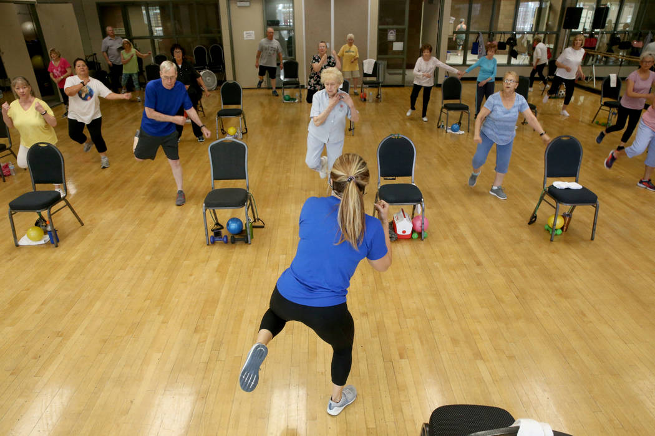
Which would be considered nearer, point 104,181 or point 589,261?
point 589,261

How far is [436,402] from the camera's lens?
108 inches

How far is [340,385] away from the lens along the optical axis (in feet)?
8.24

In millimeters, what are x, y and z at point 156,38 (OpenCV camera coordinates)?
(-5012, -5249, 12758)

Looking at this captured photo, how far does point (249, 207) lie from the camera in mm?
5219

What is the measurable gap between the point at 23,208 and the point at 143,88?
9.99 meters

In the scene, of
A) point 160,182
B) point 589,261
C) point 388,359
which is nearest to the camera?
point 388,359

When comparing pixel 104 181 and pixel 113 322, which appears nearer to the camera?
pixel 113 322

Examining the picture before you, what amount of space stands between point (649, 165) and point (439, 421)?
538 centimetres

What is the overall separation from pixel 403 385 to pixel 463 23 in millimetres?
13014

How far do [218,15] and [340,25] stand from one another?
3.70 m

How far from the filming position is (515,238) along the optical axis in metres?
4.62

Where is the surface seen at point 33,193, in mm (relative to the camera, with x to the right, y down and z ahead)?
(-3014, -253, 4477)

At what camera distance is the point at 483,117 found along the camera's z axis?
5.07 m

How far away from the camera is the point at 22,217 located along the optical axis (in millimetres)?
5148

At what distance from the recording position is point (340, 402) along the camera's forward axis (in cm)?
265

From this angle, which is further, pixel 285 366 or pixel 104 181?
pixel 104 181

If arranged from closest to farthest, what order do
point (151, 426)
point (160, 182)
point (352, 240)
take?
1. point (352, 240)
2. point (151, 426)
3. point (160, 182)

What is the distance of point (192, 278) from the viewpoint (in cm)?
400

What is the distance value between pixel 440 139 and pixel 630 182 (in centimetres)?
304

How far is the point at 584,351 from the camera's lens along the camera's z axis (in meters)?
3.10

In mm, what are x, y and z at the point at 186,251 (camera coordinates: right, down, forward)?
(-1433, 345, 4422)

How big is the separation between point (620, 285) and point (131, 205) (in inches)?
210
